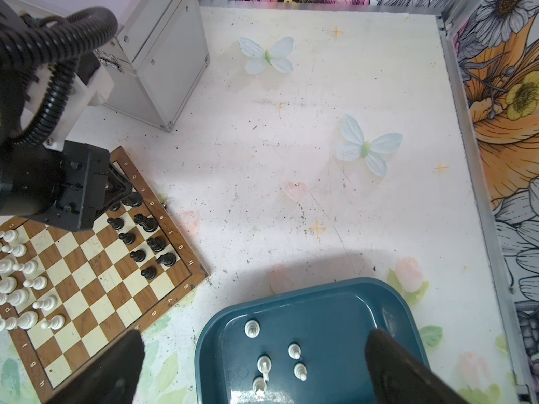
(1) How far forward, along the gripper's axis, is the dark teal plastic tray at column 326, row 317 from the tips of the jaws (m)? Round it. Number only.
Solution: 0.16
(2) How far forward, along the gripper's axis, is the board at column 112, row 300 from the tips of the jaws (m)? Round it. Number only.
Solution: 0.16
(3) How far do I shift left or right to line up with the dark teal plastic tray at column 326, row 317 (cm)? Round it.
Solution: right 10
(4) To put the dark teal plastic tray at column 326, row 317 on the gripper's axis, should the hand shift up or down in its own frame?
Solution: down
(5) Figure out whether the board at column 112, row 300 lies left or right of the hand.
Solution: left
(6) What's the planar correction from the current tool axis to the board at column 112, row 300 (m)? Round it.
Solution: left 0.19, down 0.15
